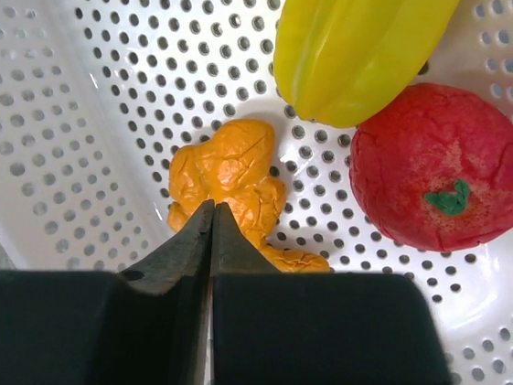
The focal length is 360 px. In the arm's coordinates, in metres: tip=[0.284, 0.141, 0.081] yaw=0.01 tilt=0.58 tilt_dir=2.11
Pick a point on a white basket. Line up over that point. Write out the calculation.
White basket: pixel (72, 76)
Where the gripper would land: (243, 173)
Offset right in the picture ≈ -0.108 m
Offset up in the picture ≈ 0.044 m
Picture right, in the arm's axes = (cos(yaw), sin(yaw)) = (cos(0.01), sin(0.01)) = (1.000, 0.010)
Picture up, in the arm's axes = (-sin(yaw), cos(yaw)) = (-0.010, 1.000)
Move = offset right × picture right + offset up × picture up = -0.108 × (1.000, 0.010) + 0.044 × (-0.010, 1.000) = (-0.108, 0.043) m
Goal = tip + move = (0.284, 0.141) + (-0.108, 0.043) = (0.176, 0.184) m
Distance to move = √((-0.108)² + 0.043²) = 0.116 m
Lined up to begin with (within 0.02 m)? 0.116 ≥ 0.02, so no
